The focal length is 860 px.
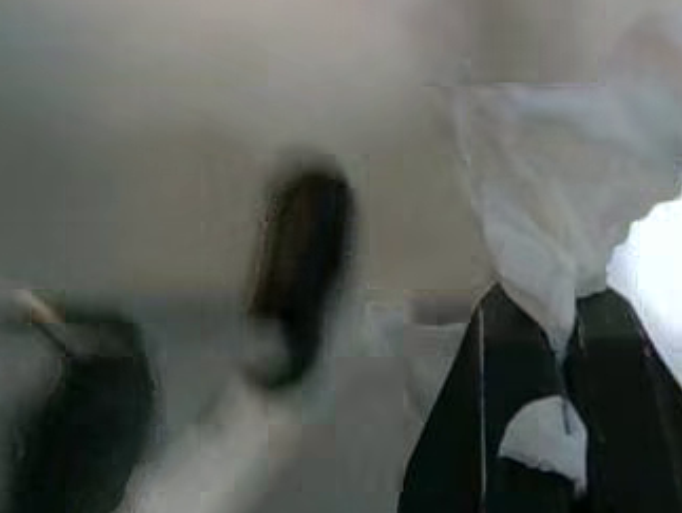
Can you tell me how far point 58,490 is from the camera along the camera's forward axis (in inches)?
14.67

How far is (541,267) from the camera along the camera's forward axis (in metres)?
0.086

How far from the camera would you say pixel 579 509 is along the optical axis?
0.068m

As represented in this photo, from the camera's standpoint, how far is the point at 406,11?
627 mm

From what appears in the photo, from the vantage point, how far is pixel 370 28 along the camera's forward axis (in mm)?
639

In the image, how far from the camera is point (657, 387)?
0.075m

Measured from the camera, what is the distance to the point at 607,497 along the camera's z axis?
6.6 centimetres

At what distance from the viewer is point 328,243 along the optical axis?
66.1 centimetres

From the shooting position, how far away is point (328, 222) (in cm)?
66.4
